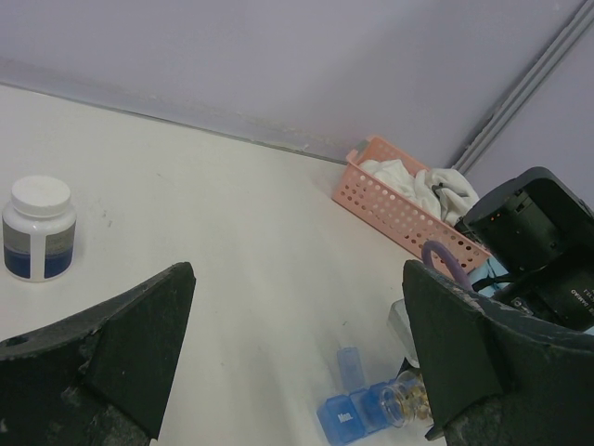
camera distance: the point at [498, 400] less than the point at [227, 250]?
Answer: Yep
distance from camera to the point at [96, 242] in mm? Answer in a sentence.
Answer: The distance from the camera to the point at [96, 242] is 374 millimeters.
Work out how far the point at [223, 427] is from the camera's viewpoint. (Unit: mm) Answer in a sentence.
Answer: The distance from the camera to the point at [223, 427] is 296 millimeters.
Please report the distance between the lens and the point at [179, 215]. (Unit: mm) Answer in a sentence.
Answer: The estimated depth of the point at [179, 215] from the camera is 457 millimeters.
how far apart the point at [498, 400] and the point at [179, 215]
(Unit: mm) Answer in a sentence.
Answer: The straight-line distance between the point at [498, 400] and the point at [179, 215] is 431 millimeters.
Camera-to-point at [280, 50] range in mm? Answer in a sentence.
Answer: The depth of the point at [280, 50] is 623 millimeters.
